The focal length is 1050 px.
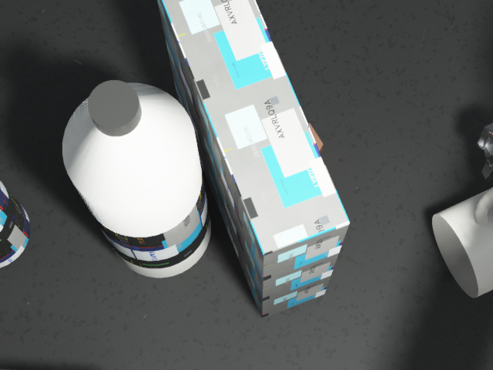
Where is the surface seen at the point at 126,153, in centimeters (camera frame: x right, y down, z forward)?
(-7.3, -1.9, 64.2)

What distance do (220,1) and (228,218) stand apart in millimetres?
212

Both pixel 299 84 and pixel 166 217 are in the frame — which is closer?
pixel 166 217

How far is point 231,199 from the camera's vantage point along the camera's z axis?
732 mm

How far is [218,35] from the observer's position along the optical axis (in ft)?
2.234

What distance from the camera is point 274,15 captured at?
0.968 metres

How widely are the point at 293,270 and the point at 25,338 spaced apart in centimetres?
28.1

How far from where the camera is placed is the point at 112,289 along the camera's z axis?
0.901 meters

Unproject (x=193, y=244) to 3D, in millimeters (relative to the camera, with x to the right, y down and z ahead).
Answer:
(-42, 48, 845)

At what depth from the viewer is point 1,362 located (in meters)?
0.885

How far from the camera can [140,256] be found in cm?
82.0

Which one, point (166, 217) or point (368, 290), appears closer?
point (166, 217)

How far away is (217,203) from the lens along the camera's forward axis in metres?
0.909

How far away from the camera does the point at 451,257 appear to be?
847 millimetres

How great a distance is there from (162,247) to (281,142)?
0.175m

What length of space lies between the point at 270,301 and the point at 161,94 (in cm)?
21.5

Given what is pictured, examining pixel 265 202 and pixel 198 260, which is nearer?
pixel 265 202
